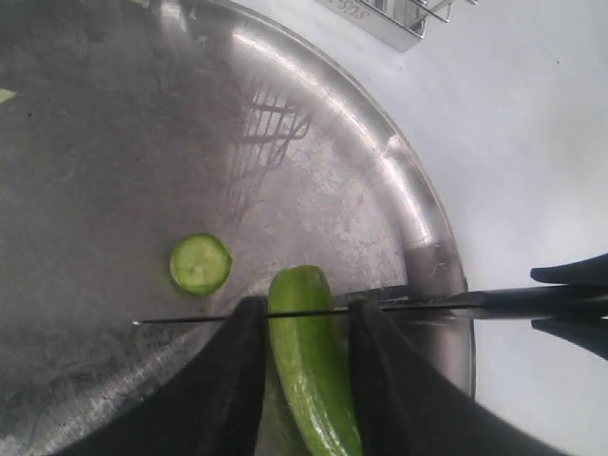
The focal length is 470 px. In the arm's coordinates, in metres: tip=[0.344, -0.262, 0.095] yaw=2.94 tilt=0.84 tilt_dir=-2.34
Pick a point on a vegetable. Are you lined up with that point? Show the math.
Vegetable: pixel (317, 389)
Spot straight below the gripper: (213, 341)
Gap right in the picture ≈ 0.014 m
Gap up in the picture ≈ -0.014 m
Picture right, in the arm's axes = (cos(yaw), sin(yaw)) = (cos(2.94), sin(2.94)) = (-0.980, 0.200)
Picture up, in the arm's axes = (-sin(yaw), cos(yaw)) = (-0.200, -0.980)
Move = gap right × picture right + gap up × picture up = 0.014 × (-0.980, 0.200) + (-0.014) × (-0.200, -0.980) = (-0.011, 0.017) m
Goal = tip + move = (0.344, -0.262) + (-0.011, 0.017) = (0.333, -0.245) m
Distance to move = √((-0.011)² + 0.017²) = 0.02025 m
Lined up (within 0.02 m)? 0.02025 ≥ 0.02, so no
